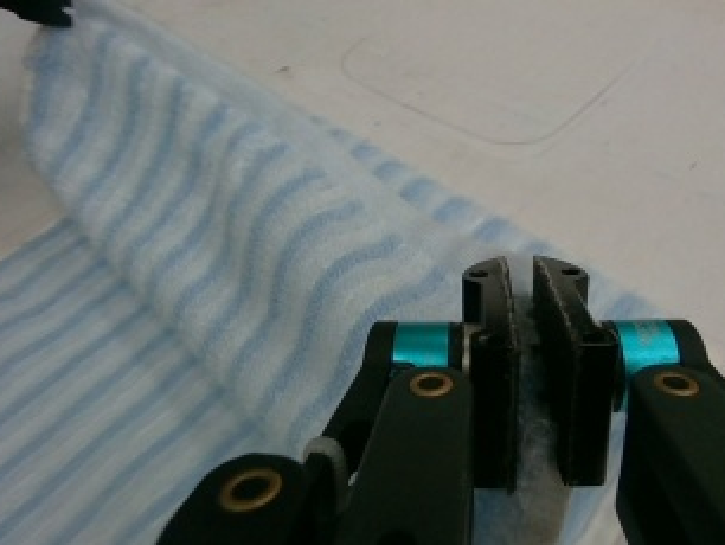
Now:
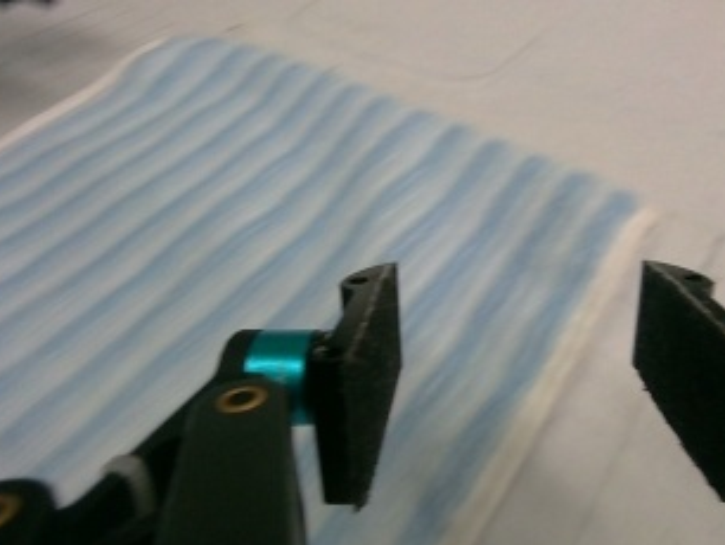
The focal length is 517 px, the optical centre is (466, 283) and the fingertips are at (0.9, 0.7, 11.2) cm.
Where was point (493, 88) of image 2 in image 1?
[546, 160]
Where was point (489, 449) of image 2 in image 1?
out of view
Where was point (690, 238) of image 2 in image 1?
out of view
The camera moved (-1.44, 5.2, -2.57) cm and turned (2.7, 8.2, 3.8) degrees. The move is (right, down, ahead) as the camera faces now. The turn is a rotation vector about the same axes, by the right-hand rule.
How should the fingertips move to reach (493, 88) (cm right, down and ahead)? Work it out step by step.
Same point in image 1: (546, 160)
Lens distortion: small
Without the rotation = (546, 160) rotated by (-2.7, -8.2, -3.8) degrees = (464, 184)
Parallax in y = 184 − 88 = 96 px
Pixels from centre = 184 − 283 = -99 px
Depth = (focal length × move down − pixels from centre × move ahead) ÷ parallax = (517 × 5.2 − (-99) × (-2.57)) ÷ 96 = (2688.4 − 254.43) ÷ 96 = 2433.97 ÷ 96 = 25.4 cm
Right of the camera = (x − centre x) × depth ÷ focal length = (493 − 466) × 25.4 ÷ 517 = 1.3 cm
Down from the camera = (y − centre y) × depth ÷ focal length = (88 − 283) × 25.4 ÷ 517 = -9.6 cm
Offset = (right, down, depth) − fingertips = (1.3, -9.6, 25.4) − (0.9, 0.7, 11.2) = (0.4, -10.3, 14.2) cm
If I closed now, would that point be between the fingertips? no
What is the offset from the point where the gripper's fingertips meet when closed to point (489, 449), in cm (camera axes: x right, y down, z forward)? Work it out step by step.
Same point in image 1: out of view, so can't triangulate
Depth by eye ≈ 14.3 cm
Right of the camera = (x − centre x) × depth ÷ focal length = (489 − 466) × 14.3 ÷ 517 = 0.6 cm
Down from the camera = (y − centre y) × depth ÷ focal length = (449 − 283) × 14.3 ÷ 517 = 4.6 cm
Offset = (right, down, depth) − fingertips = (0.6, 4.6, 14.3) − (0.9, 0.7, 11.2) = (-0.3, 3.9, 3.1) cm
If I closed now, would that point be between the fingertips? no
